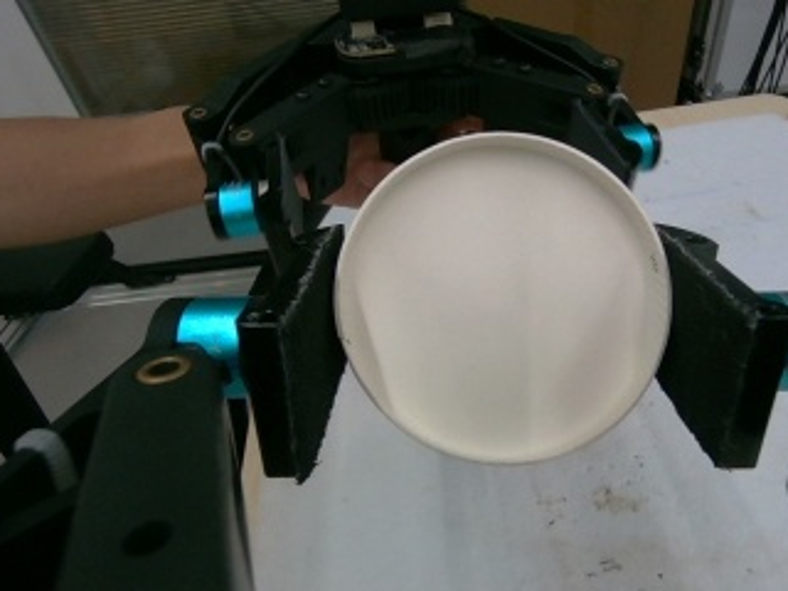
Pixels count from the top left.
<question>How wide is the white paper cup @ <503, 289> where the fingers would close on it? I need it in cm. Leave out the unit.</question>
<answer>5.8</answer>
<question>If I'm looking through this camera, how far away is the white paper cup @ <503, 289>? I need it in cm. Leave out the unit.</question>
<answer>9.5</answer>
